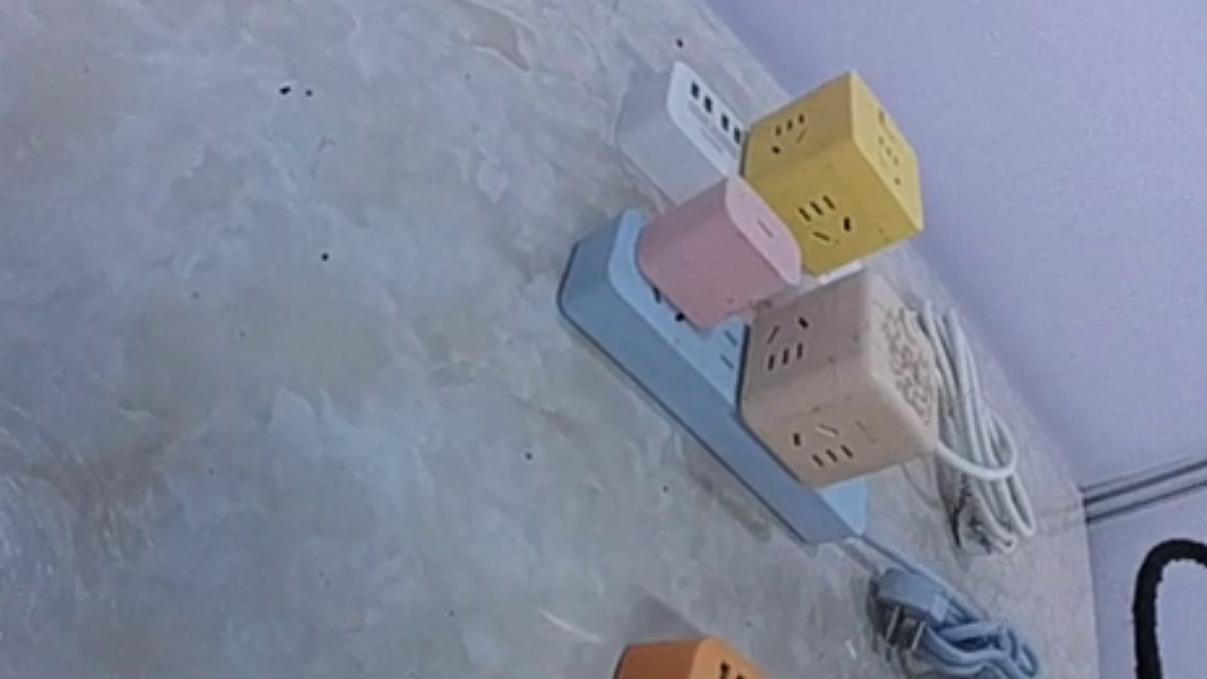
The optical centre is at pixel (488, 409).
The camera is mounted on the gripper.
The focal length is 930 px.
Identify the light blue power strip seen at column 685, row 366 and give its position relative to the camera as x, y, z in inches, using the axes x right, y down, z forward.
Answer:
(2.8, -0.6, 12.8)
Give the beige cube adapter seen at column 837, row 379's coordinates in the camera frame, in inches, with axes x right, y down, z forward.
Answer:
(4.7, -0.4, 11.8)
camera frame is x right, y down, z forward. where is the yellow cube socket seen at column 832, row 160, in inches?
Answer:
(5.5, -4.0, 13.8)
